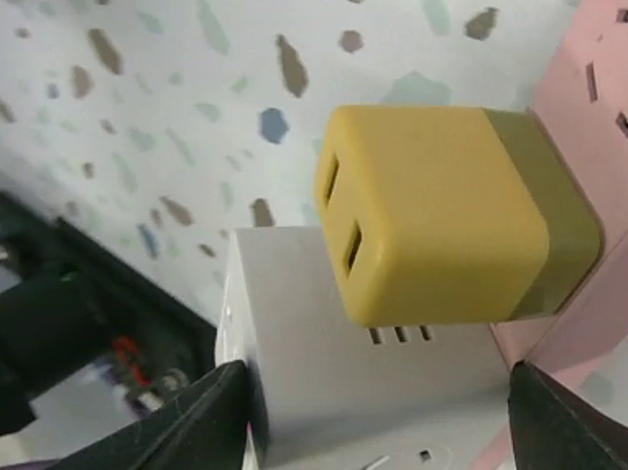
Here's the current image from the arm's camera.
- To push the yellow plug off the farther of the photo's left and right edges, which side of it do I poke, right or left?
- Right
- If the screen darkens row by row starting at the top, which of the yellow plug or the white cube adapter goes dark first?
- The yellow plug
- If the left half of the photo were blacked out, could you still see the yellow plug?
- Yes
